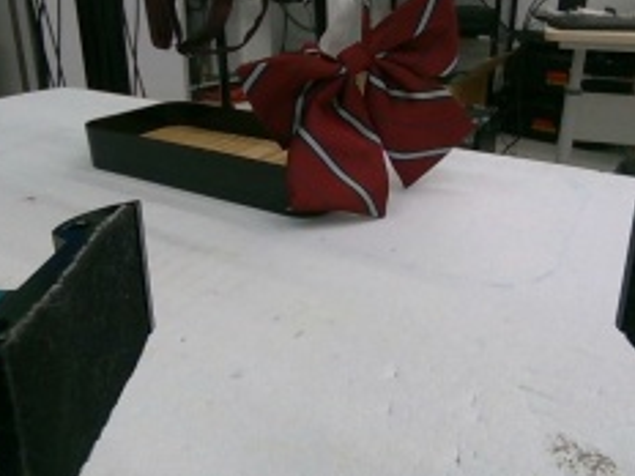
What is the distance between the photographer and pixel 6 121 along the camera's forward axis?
0.55 m

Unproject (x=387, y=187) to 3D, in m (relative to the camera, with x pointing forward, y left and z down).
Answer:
(0.337, -0.040, -0.029)

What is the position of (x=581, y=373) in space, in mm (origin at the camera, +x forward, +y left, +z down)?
(213, -94, 48)

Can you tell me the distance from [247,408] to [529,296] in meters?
0.14

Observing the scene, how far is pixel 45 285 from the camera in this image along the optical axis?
0.07 m

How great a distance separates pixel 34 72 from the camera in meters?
2.08

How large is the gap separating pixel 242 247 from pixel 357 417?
0.437 feet

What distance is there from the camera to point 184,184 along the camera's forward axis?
1.244ft

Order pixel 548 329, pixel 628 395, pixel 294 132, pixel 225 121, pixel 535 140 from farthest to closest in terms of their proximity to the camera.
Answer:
pixel 535 140 > pixel 225 121 > pixel 294 132 > pixel 548 329 > pixel 628 395

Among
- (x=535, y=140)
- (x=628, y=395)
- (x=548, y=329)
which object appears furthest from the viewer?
(x=535, y=140)

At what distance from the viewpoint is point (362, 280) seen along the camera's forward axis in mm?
276

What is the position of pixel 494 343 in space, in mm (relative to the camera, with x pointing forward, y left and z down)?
(230, -68, 40)

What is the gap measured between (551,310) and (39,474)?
0.740 feet

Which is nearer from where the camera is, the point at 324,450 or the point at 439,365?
the point at 324,450

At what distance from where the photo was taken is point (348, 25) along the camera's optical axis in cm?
33.4

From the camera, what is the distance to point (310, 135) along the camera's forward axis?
32.9 cm

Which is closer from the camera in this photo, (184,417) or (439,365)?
(184,417)

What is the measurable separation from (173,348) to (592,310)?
0.17 metres

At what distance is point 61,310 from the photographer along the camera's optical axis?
70mm

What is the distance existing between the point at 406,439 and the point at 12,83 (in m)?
2.39

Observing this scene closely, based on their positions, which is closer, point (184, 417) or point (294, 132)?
point (184, 417)

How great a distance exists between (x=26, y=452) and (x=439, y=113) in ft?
1.05

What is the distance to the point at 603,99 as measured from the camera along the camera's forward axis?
1704 millimetres
